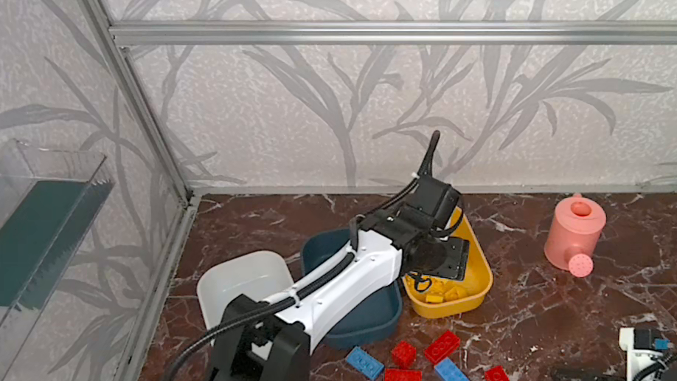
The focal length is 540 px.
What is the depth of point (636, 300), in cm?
105.0
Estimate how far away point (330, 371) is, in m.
0.96
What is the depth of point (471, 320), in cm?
101.7
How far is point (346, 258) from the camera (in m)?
0.61
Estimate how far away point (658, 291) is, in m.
1.06
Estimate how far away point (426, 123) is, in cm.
113.8
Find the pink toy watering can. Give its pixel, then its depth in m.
(577, 219), 1.022 m
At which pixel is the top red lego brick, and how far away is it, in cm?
(436, 353), 95.2 cm
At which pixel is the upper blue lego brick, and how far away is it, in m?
(367, 363), 0.959 m
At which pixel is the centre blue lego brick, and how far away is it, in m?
(457, 379), 0.926 m
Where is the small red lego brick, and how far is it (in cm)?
(403, 354), 93.5 cm
